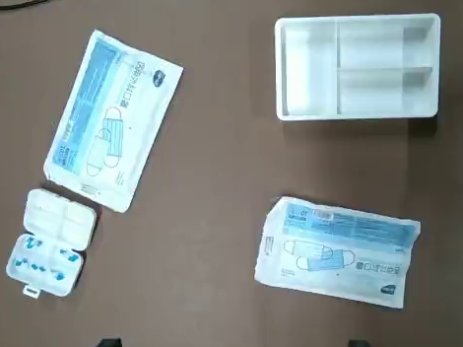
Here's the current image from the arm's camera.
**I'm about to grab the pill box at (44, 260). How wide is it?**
Around 10.8 centimetres.

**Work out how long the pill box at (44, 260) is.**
Around 17.6 centimetres.

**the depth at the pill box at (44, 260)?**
Around 61.9 centimetres.

